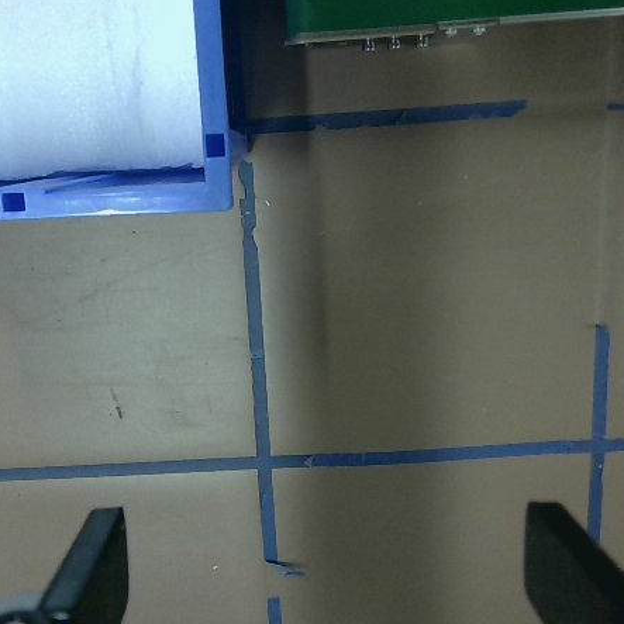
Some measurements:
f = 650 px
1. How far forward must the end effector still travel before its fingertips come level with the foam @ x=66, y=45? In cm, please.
25.1 centimeters in the pointing direction.
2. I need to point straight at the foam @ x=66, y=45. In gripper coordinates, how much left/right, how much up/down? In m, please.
You'd move 0.136 meters left and 0.175 meters up.
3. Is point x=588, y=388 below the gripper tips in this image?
No.
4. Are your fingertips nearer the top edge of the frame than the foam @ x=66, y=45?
No.
